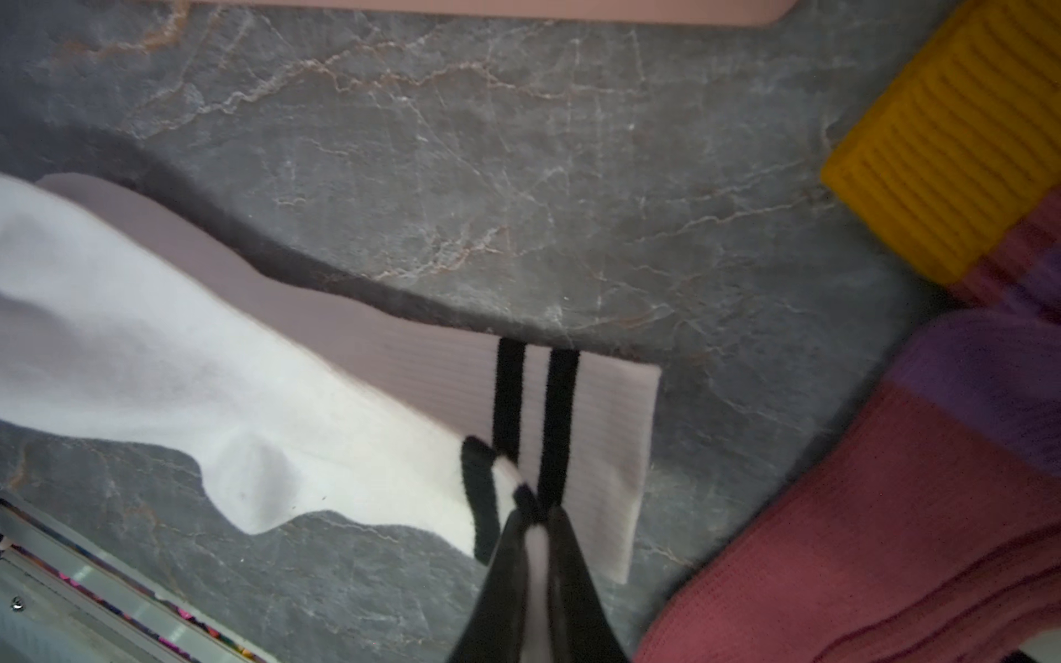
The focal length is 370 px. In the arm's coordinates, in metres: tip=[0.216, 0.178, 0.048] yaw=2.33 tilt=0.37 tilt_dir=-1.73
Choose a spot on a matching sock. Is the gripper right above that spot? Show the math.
Matching sock: at (603, 401)
Spot straight below the gripper: (558, 461)
Offset right in the image ≈ 0.014 m
Offset up in the image ≈ 0.021 m
Image right, in the arm's axes = (cos(yaw), sin(yaw)) = (cos(2.33), sin(2.33)) = (-0.688, 0.725)
Image up, in the arm's axes = (-sin(yaw), cos(yaw)) = (-0.725, -0.688)
Move = offset right · image right + offset up · image up = 0.014 · (-0.688, 0.725) + 0.021 · (-0.725, -0.688) = (-0.025, -0.004) m
Target = tip + move = (0.216, 0.178) + (-0.025, -0.004) = (0.191, 0.174) m
Distance to move = √((-0.025)² + (-0.004)²) = 0.025 m
Lined up (within 0.02 m)? 0.025 ≥ 0.02, so no
